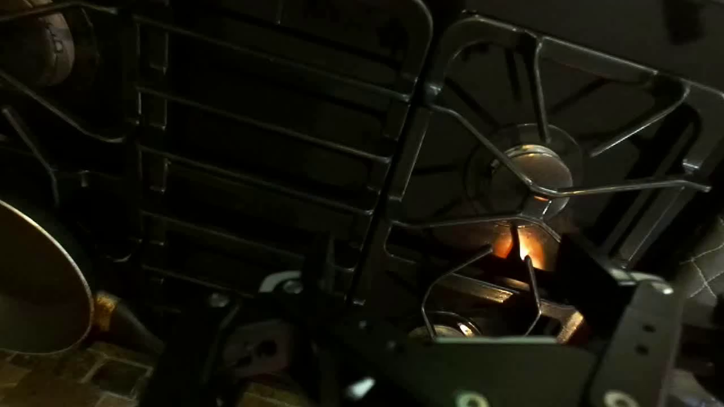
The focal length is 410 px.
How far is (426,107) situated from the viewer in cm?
32.6

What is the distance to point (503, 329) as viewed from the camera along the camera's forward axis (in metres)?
0.451

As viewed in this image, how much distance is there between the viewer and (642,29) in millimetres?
298

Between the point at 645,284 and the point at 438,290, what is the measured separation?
322 mm

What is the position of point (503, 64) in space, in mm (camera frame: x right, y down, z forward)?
(108, -110, 322)

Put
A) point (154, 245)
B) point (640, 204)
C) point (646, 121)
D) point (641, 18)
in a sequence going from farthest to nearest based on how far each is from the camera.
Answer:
point (154, 245)
point (640, 204)
point (646, 121)
point (641, 18)

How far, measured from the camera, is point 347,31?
321mm

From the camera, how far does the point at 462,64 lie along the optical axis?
32.6 centimetres

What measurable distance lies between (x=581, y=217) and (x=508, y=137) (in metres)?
0.111

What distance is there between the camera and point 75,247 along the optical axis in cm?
36.1

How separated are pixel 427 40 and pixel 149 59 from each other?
0.220 metres

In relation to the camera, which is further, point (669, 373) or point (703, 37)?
point (703, 37)

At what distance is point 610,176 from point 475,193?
4.48 inches

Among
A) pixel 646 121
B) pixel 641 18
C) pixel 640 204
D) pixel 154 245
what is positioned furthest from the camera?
pixel 154 245

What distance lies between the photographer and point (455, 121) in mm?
350

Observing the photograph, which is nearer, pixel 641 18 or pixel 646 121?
pixel 641 18

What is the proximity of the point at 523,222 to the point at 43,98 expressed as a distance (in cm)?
41.6

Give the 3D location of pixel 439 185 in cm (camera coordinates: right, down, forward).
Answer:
(6.9, -1.9, 38.3)

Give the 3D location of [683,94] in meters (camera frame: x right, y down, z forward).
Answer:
(0.237, -0.082, 0.310)

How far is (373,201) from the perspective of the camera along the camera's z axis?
0.370m

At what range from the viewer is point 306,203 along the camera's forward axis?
15.40 inches

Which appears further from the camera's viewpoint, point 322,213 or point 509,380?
point 322,213

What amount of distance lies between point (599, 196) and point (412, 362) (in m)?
0.355
